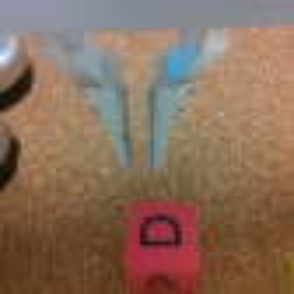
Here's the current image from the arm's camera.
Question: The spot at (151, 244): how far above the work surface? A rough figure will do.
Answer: 4 cm

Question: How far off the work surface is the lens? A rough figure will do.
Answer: 21 cm

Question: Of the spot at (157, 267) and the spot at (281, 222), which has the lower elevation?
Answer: the spot at (281, 222)

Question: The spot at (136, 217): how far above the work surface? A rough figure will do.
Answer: 4 cm

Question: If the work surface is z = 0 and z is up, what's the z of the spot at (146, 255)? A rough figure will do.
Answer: 3 cm

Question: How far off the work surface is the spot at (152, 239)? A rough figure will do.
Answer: 4 cm

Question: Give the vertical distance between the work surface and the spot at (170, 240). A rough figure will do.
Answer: 4 cm

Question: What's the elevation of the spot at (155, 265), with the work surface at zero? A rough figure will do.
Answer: 3 cm

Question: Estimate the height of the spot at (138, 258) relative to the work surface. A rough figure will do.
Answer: 3 cm

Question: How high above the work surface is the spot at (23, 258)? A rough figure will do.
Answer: 0 cm

